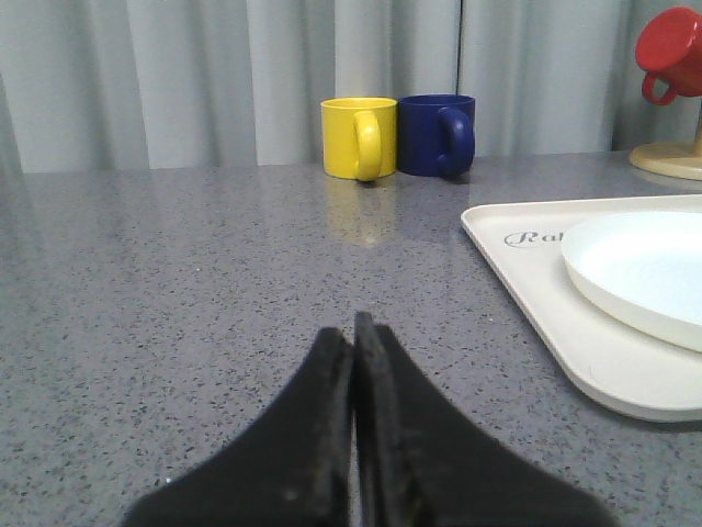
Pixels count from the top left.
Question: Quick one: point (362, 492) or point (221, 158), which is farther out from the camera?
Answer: Point (221, 158).

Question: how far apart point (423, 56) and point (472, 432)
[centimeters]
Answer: 63.9 cm.

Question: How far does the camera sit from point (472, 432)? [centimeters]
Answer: 7.5 cm.

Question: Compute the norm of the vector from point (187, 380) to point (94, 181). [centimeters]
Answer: 46.1 cm.

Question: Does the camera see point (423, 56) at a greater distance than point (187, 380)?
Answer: Yes.

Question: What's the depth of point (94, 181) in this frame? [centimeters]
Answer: 64.9 cm.

